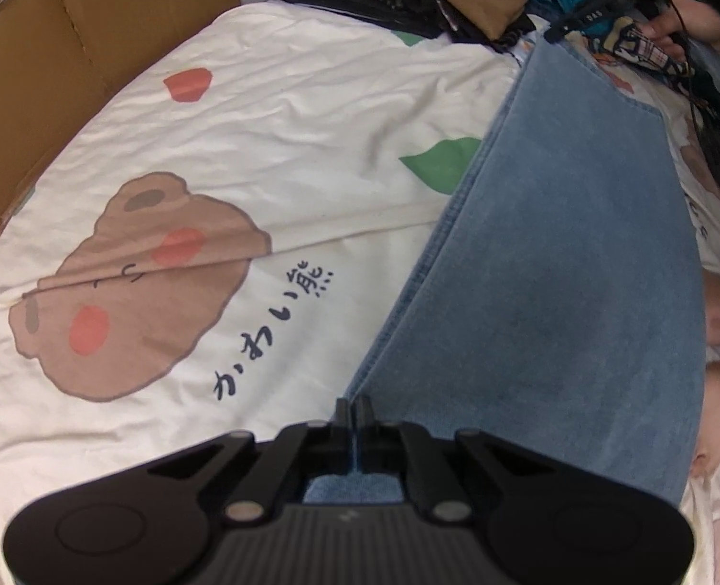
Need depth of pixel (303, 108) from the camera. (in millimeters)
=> 248 mm or so.
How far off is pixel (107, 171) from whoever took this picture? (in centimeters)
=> Depth: 23.0 cm.
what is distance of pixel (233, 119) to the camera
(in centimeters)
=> That's 24.6 cm.
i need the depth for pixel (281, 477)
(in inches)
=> I'd estimate 2.6 in.
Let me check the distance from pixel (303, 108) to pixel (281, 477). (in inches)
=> I'd say 10.3 in.
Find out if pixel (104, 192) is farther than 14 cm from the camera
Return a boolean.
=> true
